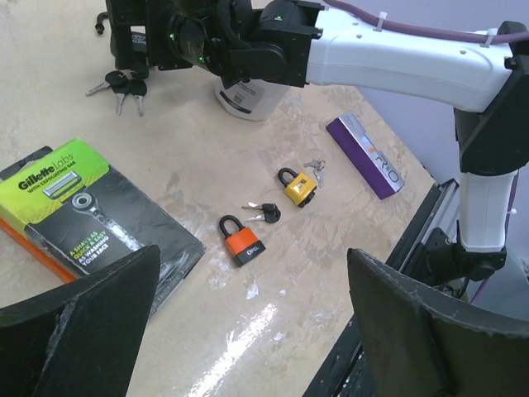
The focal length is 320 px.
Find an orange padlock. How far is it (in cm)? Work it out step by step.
Pixel: (243, 244)
Edge pixels: (224, 216), (253, 258)
Span in pixels = sqrt((253 - 224)^2 + (258 - 216)^2) = 51 px
Physical span ≈ 7.4 cm
Depth = focal length * physical span / span in pixels = 320 * 7.4 / 51 = 46.4 cm
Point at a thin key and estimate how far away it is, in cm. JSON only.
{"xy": [121, 90], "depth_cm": 46.7}
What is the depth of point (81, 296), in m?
0.087
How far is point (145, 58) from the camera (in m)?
0.430
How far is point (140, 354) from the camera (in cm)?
34.8
